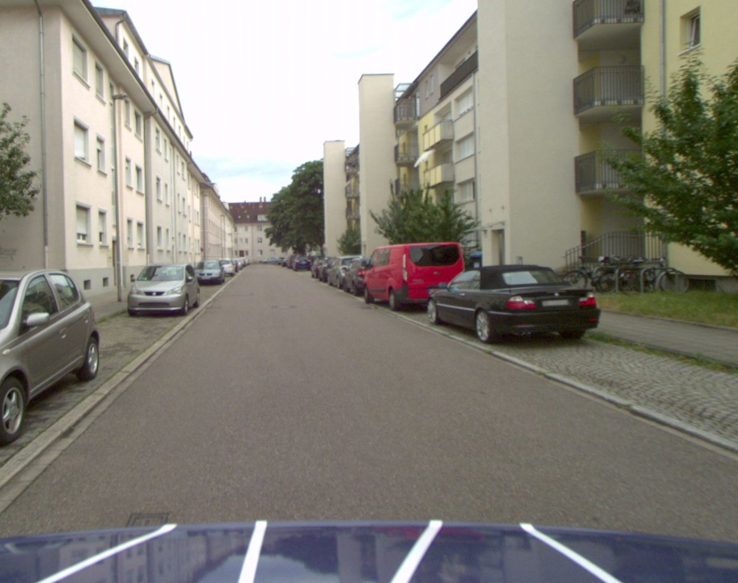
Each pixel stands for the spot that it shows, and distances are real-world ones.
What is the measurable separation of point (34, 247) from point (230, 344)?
10.4 meters

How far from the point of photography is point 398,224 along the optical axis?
1396 inches

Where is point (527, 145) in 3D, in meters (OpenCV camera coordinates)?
(5.31, -5.21, 19.66)

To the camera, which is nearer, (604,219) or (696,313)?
(696,313)

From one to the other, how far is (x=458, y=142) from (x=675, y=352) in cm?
2822

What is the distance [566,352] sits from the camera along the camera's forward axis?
373 inches

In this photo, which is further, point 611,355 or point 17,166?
point 17,166

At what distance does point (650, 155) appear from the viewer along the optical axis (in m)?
11.8

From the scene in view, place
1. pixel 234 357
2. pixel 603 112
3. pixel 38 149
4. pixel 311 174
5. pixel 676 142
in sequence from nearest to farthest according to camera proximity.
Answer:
pixel 234 357, pixel 676 142, pixel 38 149, pixel 603 112, pixel 311 174

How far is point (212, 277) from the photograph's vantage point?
27985mm

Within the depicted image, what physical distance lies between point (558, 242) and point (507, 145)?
3.89m

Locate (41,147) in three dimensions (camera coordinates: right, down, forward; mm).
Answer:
(-10850, -4740, 15067)

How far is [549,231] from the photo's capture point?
66.0 feet

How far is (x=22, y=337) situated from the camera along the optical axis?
4311mm

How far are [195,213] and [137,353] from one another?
44321 millimetres

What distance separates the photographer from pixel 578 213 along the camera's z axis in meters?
20.2

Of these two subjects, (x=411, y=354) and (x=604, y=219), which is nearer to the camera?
(x=411, y=354)

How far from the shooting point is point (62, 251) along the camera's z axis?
15.5 meters

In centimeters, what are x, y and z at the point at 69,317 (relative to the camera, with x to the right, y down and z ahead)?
(-368, 33, 575)

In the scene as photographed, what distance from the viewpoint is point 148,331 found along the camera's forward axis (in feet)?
37.4

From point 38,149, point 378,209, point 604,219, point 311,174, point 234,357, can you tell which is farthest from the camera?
point 311,174

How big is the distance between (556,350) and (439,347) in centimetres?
189

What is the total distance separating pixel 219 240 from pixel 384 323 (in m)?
67.4
